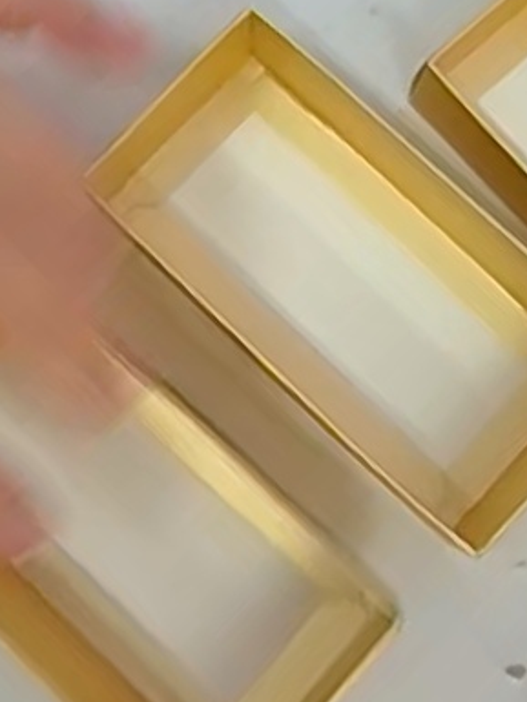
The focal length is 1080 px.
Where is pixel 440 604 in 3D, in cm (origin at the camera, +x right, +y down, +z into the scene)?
(4.0, 5.6, 25.3)

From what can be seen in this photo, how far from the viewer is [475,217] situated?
0.259 m

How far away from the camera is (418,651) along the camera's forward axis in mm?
253

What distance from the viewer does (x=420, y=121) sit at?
0.258 meters

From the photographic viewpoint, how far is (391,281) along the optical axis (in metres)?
0.261

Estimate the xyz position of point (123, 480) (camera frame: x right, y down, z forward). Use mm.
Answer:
(-30, 27, 232)

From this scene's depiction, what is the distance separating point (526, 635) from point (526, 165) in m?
0.110

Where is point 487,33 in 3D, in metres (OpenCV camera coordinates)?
(0.056, -0.079, 0.260)

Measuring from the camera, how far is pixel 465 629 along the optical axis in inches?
9.95

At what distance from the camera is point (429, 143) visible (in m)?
0.258

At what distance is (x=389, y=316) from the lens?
26.1 cm

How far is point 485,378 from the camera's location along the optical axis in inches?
10.17

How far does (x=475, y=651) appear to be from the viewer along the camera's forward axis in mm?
252
